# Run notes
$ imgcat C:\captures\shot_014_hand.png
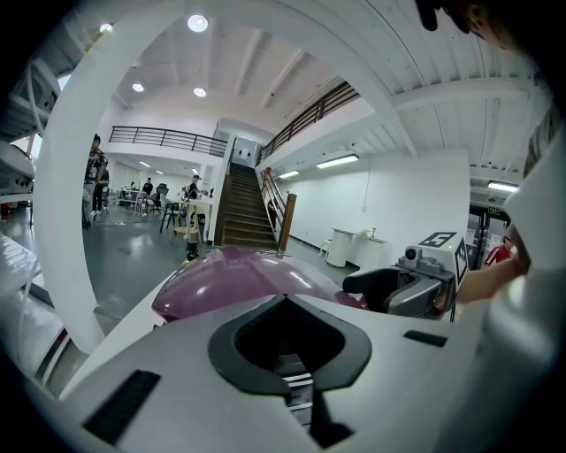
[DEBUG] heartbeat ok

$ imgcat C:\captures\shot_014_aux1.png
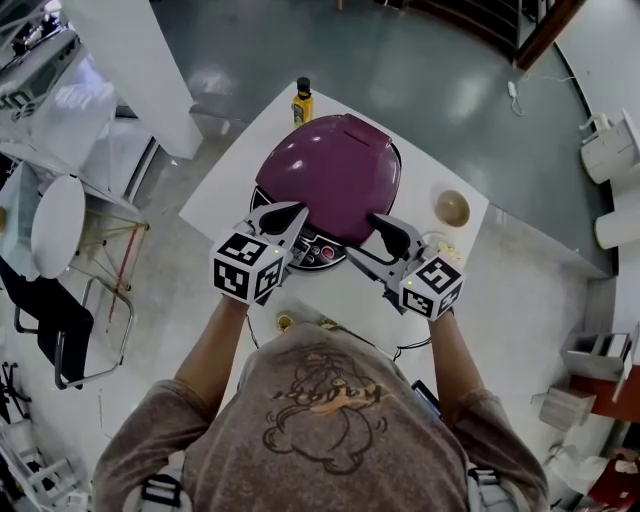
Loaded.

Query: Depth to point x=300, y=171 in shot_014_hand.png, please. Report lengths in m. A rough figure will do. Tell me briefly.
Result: 4.9 metres from the camera.
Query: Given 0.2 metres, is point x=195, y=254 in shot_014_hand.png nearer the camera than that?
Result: no
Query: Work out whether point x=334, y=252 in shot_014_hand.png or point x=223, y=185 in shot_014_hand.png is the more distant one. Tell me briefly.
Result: Point x=334, y=252 in shot_014_hand.png.
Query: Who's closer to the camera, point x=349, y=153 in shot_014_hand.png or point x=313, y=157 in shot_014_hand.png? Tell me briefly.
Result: That's point x=349, y=153 in shot_014_hand.png.
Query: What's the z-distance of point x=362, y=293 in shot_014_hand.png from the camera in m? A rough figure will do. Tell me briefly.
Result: Somewhere near 0.2 metres.
